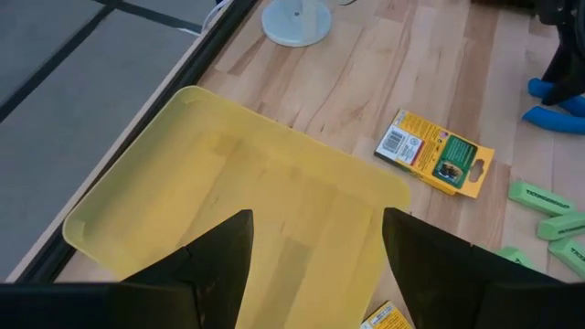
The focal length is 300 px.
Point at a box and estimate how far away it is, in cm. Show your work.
Position in the image: (431, 152)
Edge pixels: (385, 133), (484, 177)
Span in the image = √((484 − 385)² + (177 − 133)²) = 108 px
True span ≈ 11.7 cm
Distance from the camera = focal length × true span / span in the image = 300 × 11.7 / 108 = 32.5 cm
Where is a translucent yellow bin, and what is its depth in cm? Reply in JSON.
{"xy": [216, 161], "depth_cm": 35.2}
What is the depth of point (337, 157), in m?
0.293
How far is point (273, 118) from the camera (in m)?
0.381
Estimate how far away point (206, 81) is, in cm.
41.0
